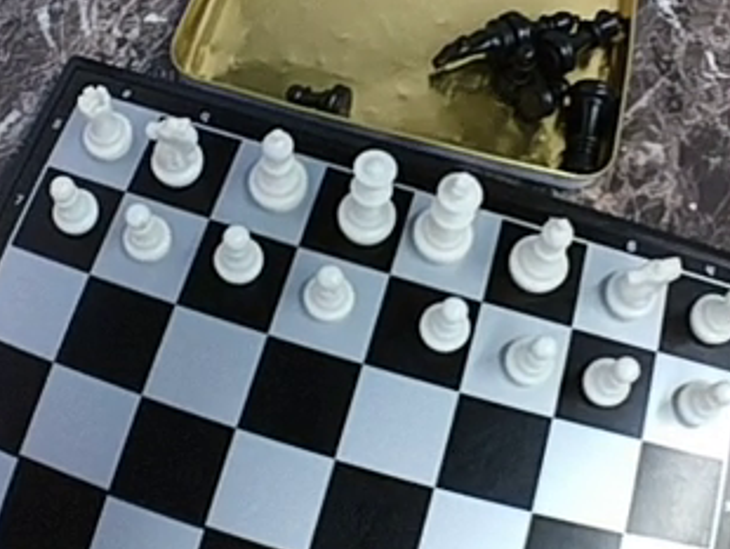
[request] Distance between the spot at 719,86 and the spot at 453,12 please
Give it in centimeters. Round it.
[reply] Roughly 12 cm in a straight line.
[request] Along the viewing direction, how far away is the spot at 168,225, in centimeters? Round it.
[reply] That's 26 cm.
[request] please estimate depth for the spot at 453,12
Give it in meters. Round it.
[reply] The camera is 0.32 m from the spot at 453,12.
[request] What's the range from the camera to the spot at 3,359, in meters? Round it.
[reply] I'd say 0.25 m.
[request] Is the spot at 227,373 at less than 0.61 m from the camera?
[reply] yep
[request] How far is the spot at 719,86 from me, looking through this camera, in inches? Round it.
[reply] The camera is 13 in from the spot at 719,86.
